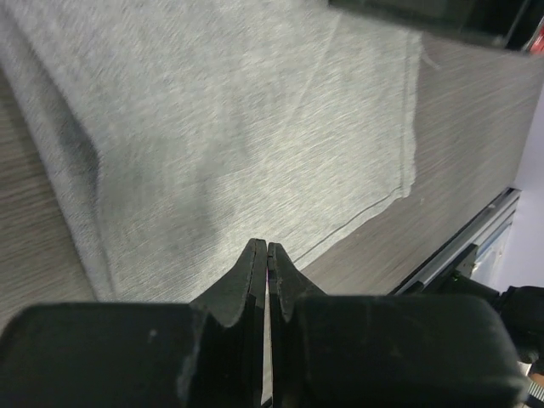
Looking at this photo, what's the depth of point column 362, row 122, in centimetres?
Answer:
About 23.5 cm
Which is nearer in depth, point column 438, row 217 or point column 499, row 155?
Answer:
Point column 438, row 217
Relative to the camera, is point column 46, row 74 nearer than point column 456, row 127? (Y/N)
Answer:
Y
